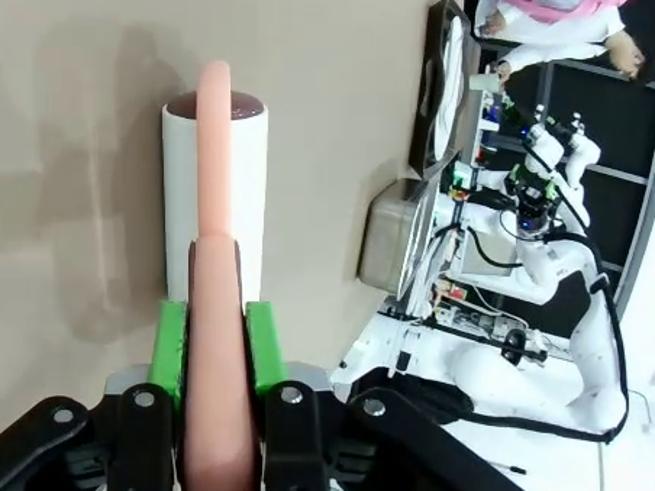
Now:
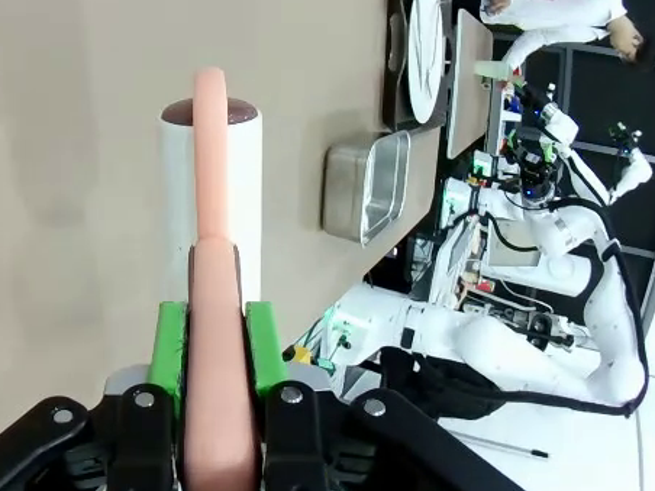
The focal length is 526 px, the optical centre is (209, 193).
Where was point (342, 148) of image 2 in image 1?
[384, 203]
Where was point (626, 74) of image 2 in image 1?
[609, 89]
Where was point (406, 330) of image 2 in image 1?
[402, 354]
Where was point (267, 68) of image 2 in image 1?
[340, 136]
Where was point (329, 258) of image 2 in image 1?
[357, 303]
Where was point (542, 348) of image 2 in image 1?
[516, 362]
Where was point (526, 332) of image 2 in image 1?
[501, 345]
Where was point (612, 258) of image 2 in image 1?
[599, 291]
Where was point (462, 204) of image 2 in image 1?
[445, 218]
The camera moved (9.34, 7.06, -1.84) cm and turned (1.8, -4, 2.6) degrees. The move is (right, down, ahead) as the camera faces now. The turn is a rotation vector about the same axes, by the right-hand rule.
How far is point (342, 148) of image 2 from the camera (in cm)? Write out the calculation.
Match in image 1: (384, 203)
Lens distortion: too large to triangulate
Depth by eye ≈ 58.5 cm
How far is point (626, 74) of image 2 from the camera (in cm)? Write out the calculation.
Match in image 1: (609, 89)
Lens distortion: too large to triangulate
Depth by eye ≈ 336.6 cm
